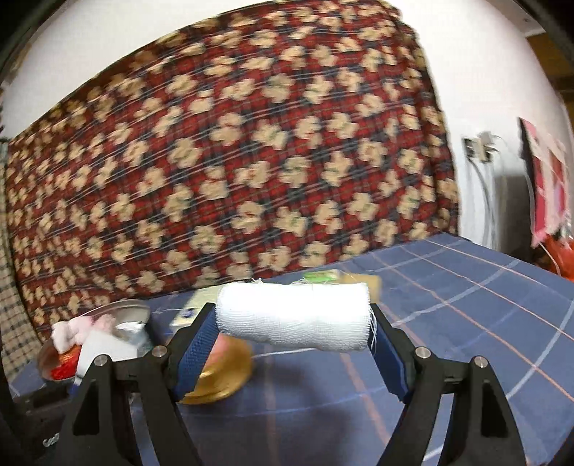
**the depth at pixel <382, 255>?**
516 mm

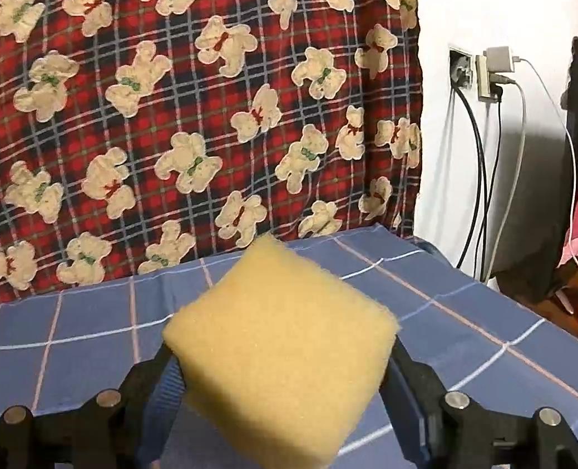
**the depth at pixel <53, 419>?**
63 mm

